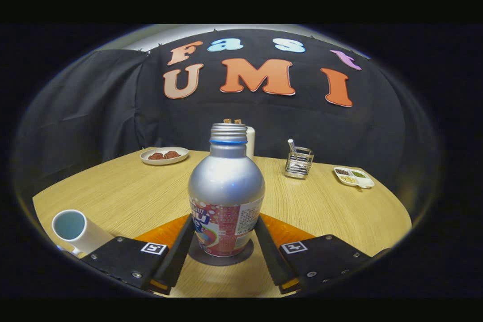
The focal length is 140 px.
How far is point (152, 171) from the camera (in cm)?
46.4
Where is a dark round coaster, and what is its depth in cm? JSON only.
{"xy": [221, 260], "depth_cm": 14.7}
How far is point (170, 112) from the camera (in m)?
0.815
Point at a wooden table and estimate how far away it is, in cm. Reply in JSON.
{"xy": [131, 192], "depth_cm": 32.1}
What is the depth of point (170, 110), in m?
0.814
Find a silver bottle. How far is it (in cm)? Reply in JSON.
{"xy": [226, 192], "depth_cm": 10.0}
